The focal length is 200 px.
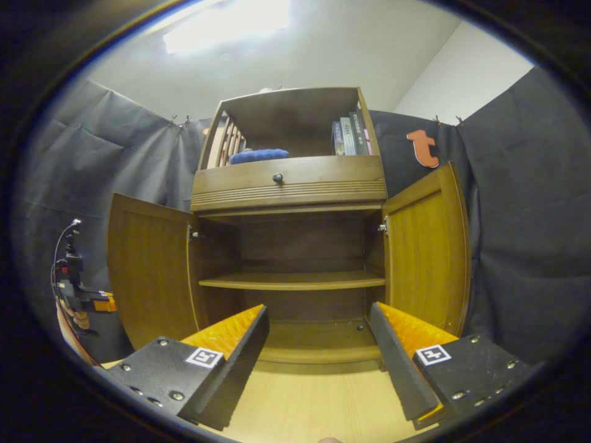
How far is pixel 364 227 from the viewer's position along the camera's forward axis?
2.634 ft

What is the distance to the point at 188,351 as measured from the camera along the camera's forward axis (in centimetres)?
6.6

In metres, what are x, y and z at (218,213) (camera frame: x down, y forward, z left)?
(-0.025, 0.519, 0.215)

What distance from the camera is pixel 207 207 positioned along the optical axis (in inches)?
20.10

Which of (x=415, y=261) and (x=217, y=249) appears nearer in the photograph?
(x=415, y=261)

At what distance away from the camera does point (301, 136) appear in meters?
0.930

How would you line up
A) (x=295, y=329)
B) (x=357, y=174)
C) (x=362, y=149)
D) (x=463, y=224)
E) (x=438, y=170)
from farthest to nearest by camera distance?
1. (x=295, y=329)
2. (x=362, y=149)
3. (x=357, y=174)
4. (x=438, y=170)
5. (x=463, y=224)

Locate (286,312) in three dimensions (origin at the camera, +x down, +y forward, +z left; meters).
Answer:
(0.483, 0.834, 0.052)

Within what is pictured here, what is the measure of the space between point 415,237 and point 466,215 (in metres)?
0.142

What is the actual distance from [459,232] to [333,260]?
650 mm

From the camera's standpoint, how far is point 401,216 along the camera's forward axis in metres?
0.379

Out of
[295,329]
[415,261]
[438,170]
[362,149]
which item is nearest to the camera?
[438,170]

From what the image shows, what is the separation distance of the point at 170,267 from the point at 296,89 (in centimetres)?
82.4

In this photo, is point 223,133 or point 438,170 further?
point 223,133

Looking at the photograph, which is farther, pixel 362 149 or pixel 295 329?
pixel 295 329

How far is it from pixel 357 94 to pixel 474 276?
1186 mm

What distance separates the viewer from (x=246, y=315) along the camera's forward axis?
0.126 meters

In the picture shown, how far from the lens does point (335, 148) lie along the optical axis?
661mm

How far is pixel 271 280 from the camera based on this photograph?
566 mm

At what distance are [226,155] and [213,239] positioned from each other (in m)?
0.390

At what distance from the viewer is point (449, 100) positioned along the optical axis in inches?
36.66

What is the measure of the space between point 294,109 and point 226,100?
1.019 feet

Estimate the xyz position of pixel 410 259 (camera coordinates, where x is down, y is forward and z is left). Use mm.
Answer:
(85, 336, -227)
